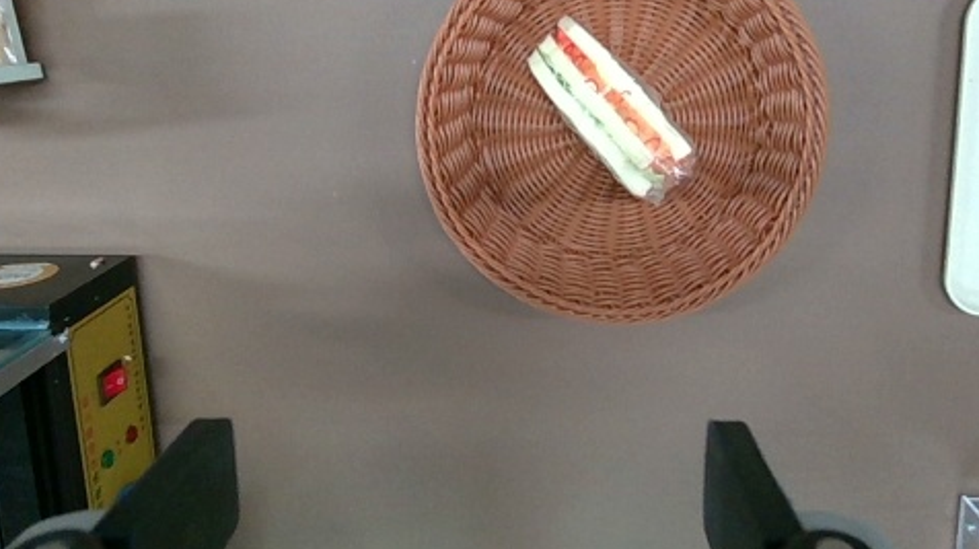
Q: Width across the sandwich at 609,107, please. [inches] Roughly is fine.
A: 2 in
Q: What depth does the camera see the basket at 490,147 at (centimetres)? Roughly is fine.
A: 62 cm
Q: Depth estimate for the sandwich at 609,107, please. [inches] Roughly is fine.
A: 21 in
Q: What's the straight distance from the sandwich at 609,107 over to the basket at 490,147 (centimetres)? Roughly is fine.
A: 13 cm
